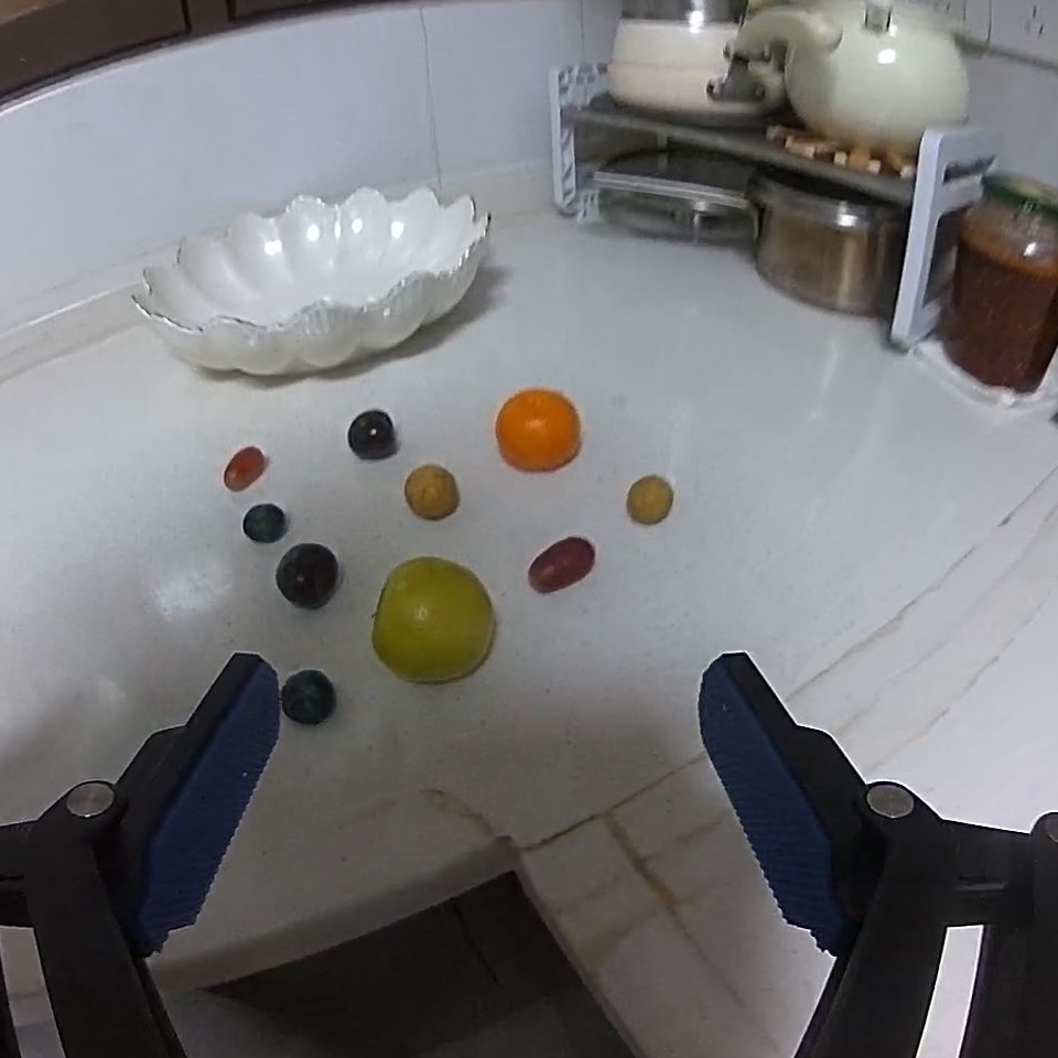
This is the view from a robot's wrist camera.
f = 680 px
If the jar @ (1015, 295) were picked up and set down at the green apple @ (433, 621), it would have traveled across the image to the left.
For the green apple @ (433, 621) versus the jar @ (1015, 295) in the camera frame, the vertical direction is down.
